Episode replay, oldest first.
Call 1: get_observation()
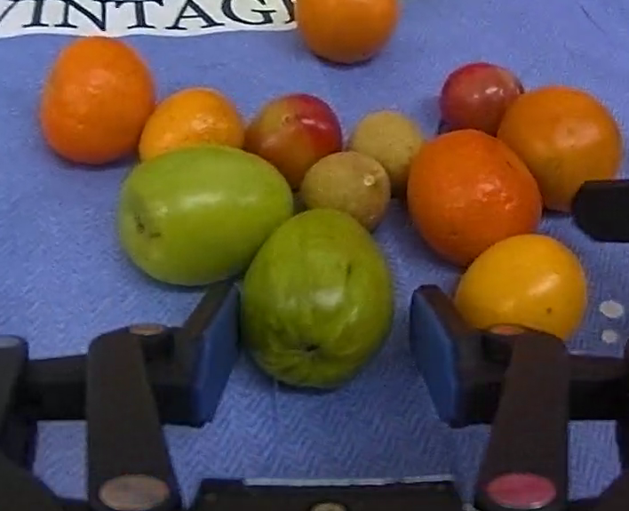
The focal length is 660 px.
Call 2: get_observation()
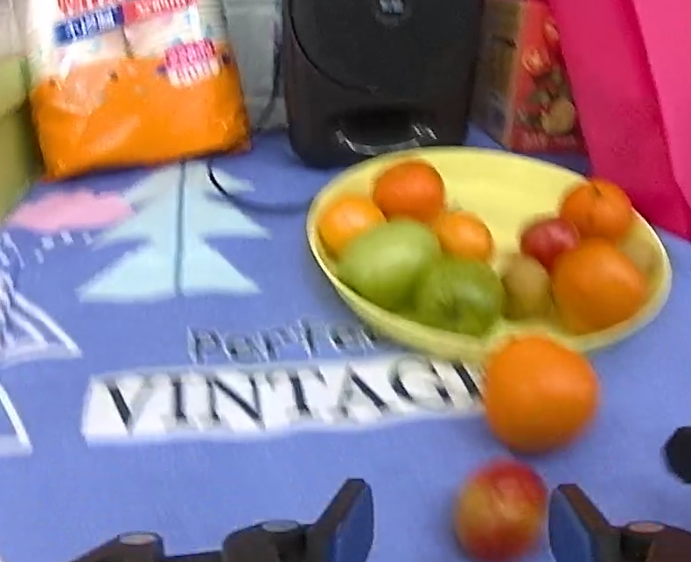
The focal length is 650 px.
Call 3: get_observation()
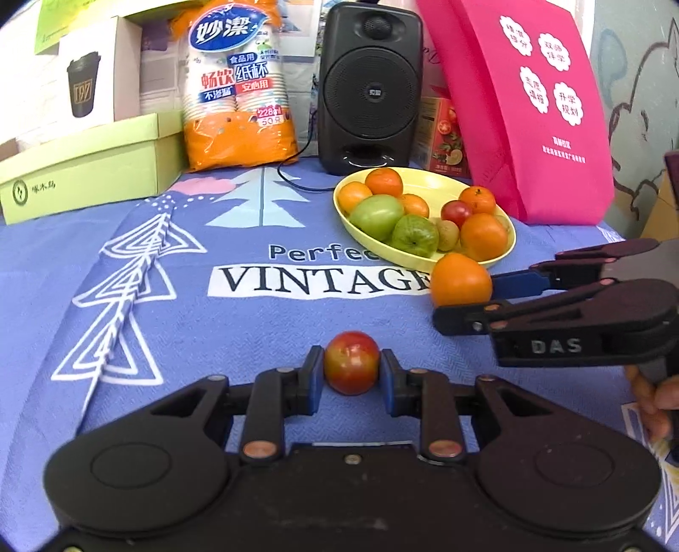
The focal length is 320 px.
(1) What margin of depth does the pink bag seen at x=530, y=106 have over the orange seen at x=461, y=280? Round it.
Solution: 12 centimeters
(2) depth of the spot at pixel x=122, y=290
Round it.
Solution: 18 centimeters
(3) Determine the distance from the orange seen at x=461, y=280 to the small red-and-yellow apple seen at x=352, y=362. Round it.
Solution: 9 centimeters
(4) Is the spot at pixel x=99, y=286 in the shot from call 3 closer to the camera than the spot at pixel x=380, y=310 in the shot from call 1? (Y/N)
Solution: N
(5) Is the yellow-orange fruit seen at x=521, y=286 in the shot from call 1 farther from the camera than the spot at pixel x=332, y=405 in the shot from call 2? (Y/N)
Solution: N
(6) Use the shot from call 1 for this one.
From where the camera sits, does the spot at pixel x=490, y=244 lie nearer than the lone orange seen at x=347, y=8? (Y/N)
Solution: Y
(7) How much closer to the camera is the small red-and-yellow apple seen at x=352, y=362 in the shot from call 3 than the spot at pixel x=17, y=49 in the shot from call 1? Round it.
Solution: 10 centimeters
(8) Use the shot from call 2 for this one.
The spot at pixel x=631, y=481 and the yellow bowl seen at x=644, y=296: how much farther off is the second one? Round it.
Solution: 6 centimeters
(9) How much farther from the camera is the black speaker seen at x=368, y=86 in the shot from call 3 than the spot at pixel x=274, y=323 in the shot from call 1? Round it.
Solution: 18 centimeters
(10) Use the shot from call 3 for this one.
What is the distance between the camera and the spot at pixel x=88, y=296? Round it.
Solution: 17 centimeters
